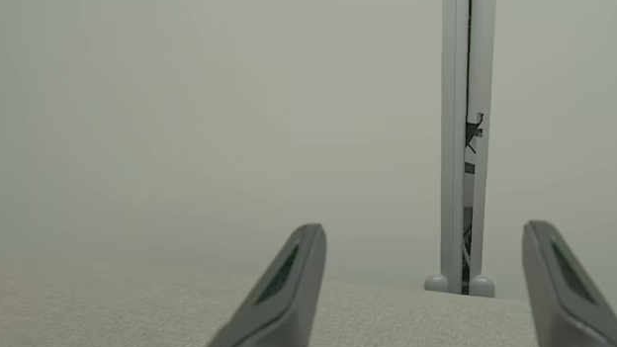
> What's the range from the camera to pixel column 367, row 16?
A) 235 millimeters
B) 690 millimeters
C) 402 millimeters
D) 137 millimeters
B
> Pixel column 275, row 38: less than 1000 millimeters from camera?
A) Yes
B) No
A
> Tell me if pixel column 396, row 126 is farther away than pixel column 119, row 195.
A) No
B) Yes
A
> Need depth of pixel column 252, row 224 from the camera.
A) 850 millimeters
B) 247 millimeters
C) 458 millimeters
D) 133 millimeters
A
